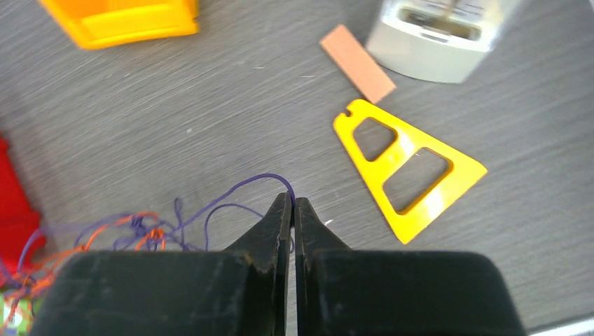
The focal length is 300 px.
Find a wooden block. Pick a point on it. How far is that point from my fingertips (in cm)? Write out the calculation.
Where the fingertips would meet: pixel (292, 203), depth: about 14.9 cm
Wooden block: pixel (339, 43), depth: about 27.0 cm
Forward = object depth - fingertip depth = 27.0 - 14.9 = 12.1 cm
Right of the fingertips: about 3.9 cm
Down from the fingertips: about -12.9 cm
Total distance = sqrt(forward^2 + right^2 + down^2) = sqrt(12.1^2 + 3.9^2 + (-12.9)^2) = 18.1 cm
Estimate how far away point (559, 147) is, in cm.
26.1
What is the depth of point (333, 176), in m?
0.291
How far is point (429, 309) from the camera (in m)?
0.031
